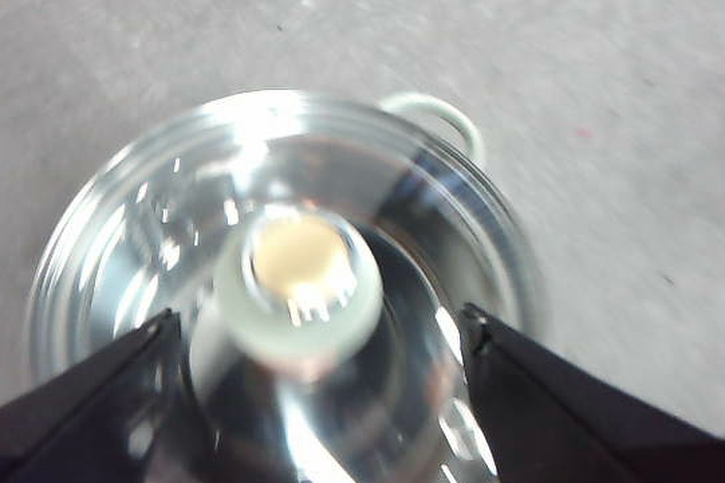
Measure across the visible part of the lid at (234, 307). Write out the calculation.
Actual size ≈ 23.5 cm
Opposite edges: (31, 307), (532, 307)
Size in the image = 532 - 31 = 501 px
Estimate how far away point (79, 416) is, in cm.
8.7
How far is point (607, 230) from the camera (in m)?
0.469
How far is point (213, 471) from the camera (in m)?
0.339
